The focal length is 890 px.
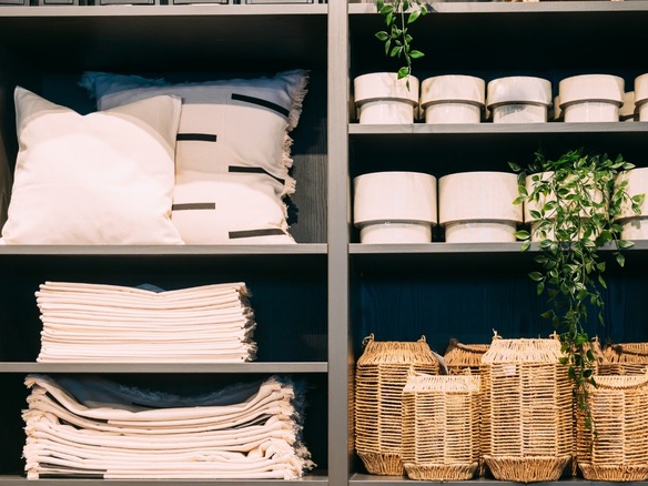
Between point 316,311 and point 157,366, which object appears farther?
point 316,311

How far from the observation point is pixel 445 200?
2047 millimetres

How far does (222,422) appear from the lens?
204 cm

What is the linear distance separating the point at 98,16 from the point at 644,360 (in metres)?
1.47

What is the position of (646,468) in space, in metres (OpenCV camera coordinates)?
(0.69, 0.48, 1.93)

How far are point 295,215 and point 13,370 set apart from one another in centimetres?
83

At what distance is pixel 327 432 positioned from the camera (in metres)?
2.15

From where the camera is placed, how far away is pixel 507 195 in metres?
2.01

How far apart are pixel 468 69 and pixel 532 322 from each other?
27.1 inches

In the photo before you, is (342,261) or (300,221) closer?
(342,261)

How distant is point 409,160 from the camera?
2295 millimetres

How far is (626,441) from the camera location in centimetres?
193

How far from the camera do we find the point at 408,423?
195 centimetres

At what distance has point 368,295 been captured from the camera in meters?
2.36

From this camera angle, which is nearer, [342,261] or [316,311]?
[342,261]

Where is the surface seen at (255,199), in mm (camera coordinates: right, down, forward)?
(-163, -105, 2121)

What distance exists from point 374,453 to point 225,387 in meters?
0.43

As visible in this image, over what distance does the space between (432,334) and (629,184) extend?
2.11ft

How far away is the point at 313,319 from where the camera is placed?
7.78ft

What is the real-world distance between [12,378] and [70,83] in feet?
2.68

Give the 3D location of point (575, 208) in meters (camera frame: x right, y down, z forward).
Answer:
(0.54, -0.08, 1.94)
